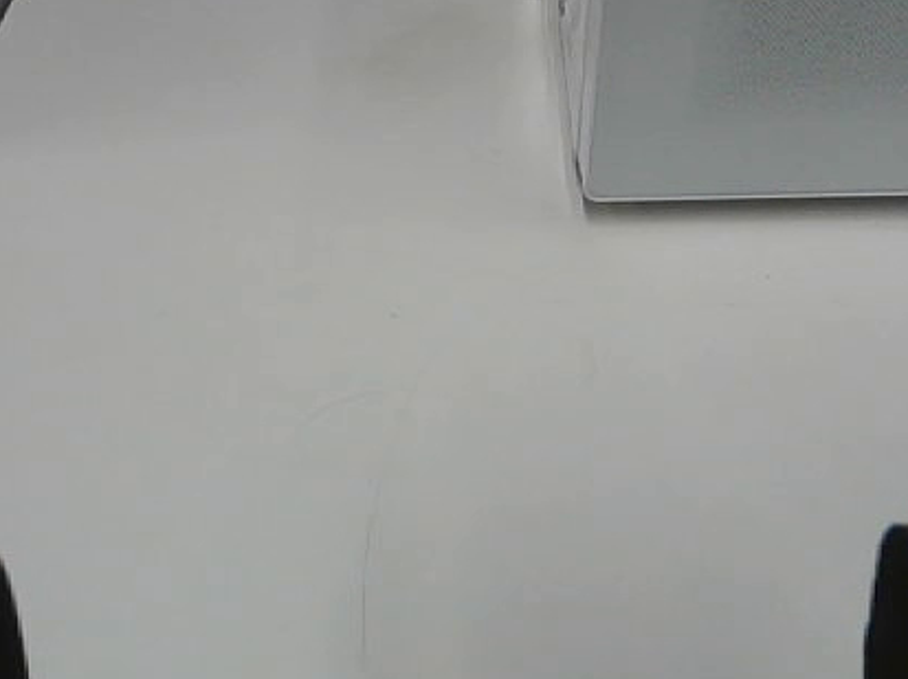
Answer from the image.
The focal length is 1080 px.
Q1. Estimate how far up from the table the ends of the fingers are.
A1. The tips are 24.7 centimeters up.

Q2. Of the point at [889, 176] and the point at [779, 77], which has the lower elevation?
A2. It's the point at [889, 176].

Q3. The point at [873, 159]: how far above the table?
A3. Its height is 3.4 centimeters.

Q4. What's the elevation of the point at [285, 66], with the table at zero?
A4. Its height is 0.0 centimeters.

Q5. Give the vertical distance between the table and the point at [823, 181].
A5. Its height is 2.1 centimeters.

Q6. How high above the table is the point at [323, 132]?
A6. Its height is 0.0 centimeters.

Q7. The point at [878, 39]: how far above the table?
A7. It's 9.8 centimeters up.

